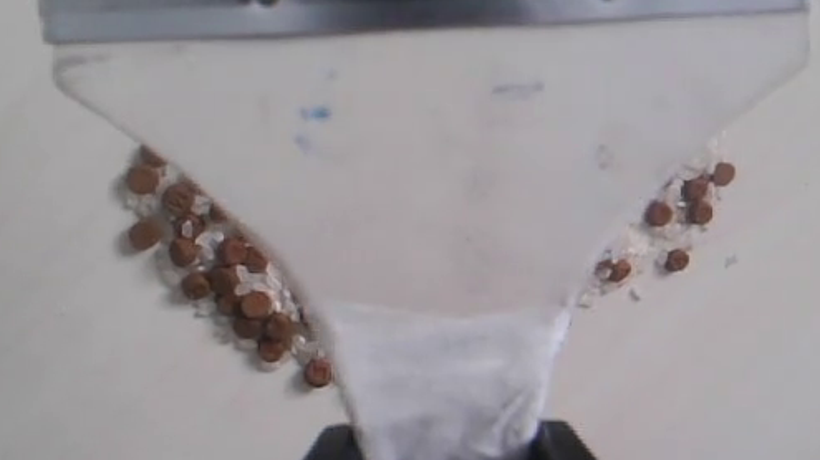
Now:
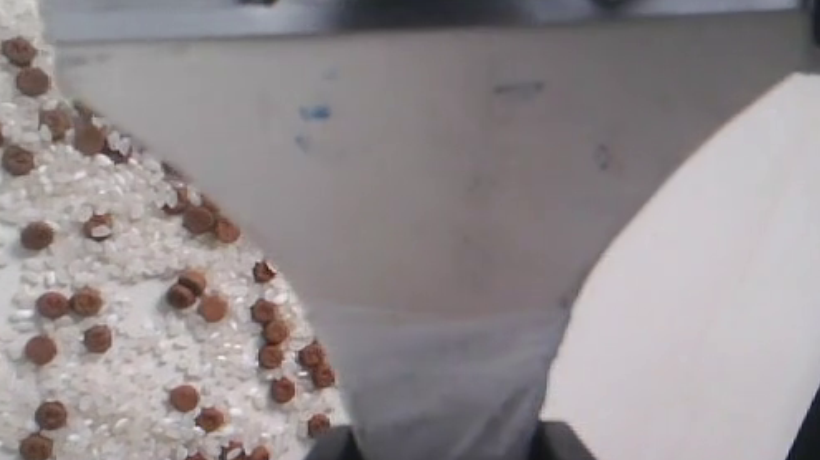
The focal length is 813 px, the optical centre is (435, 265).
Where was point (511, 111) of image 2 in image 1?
moved
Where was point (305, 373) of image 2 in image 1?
[684, 204]
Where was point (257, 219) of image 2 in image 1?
moved
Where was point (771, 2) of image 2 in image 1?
moved
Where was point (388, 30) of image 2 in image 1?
moved
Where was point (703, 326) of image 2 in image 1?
out of view
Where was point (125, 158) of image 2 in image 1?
out of view
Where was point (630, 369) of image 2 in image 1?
out of view
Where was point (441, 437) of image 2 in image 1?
moved
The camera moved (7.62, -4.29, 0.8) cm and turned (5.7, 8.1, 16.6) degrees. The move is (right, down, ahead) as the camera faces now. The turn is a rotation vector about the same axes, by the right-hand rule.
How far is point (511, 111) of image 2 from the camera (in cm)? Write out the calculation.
Match in image 1: it moved, so can't triangulate
Estimated depth ≈ 9.4 cm
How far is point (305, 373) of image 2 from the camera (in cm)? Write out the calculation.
Match in image 1: (684, 204)
Lens distortion: small
Corrected for the turn = (684, 204) rotated by (-5.7, -8.1, -16.6) degrees = (548, 235)
Parallax in x = 548 − 305 = 243 px
Pixels from centre = 548 − 435 = 113 px
Depth = (focal length × move right − pixels from centre × move ahead) / parallax = (813 × 7.62 − 113 × 0.8) / 243 = (6195.06 − 90.4) / 243 = 6104.66 / 243 = 25.1 cm
